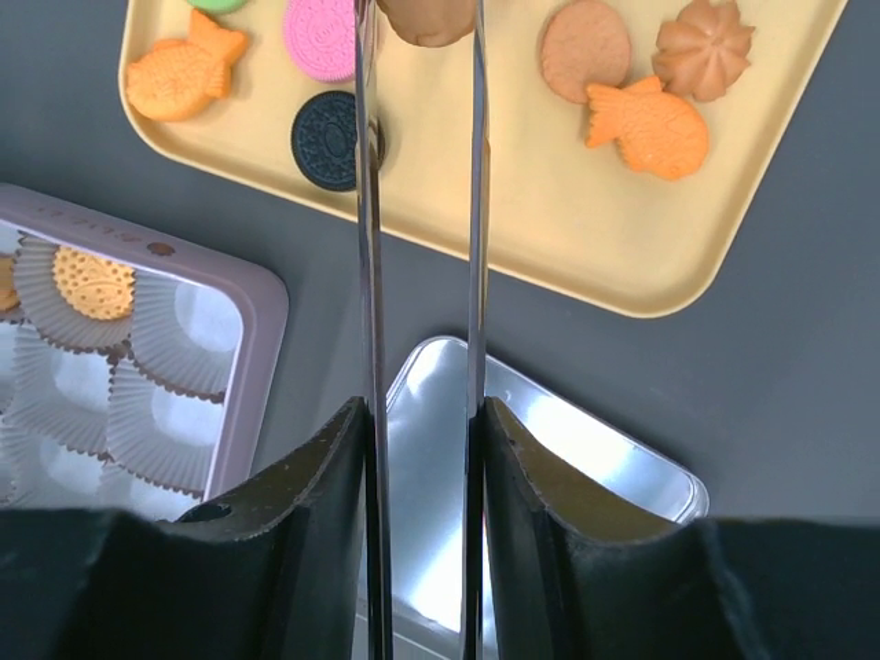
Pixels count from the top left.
[request] Which way — left or right — should the gripper slide to line up with the black cookie at pixel 325,124?
[reply] left
[request] To place the orange cookie at pixel 585,47 at the horizontal centre of the image, should we move it left or right?
[reply] left
[request] If the yellow tray at pixel 624,241 were picked up and set down at the black cookie at pixel 325,124, which way would it have moved across the image: left or right?
[reply] left
[request] To reach the orange cookie at pixel 585,47, which vertical direction in the picture must the yellow tray at pixel 624,241 travel?
[reply] up
[request] For the yellow tray at pixel 624,241 to reach the black cookie at pixel 325,124, which vertical direction in the image does it need to move?
[reply] up
[request] After a forward step of 0.058 m, would the gripper's fingertips sit beyond the yellow tray at pixel 624,241?
[reply] no
